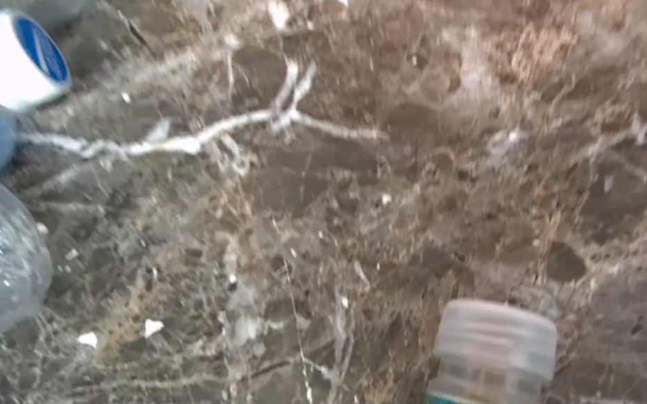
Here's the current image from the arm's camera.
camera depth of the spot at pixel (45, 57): 23 cm
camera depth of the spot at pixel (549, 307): 17 cm
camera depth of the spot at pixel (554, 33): 21 cm
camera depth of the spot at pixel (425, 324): 18 cm
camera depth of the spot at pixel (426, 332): 18 cm
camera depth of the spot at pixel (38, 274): 22 cm
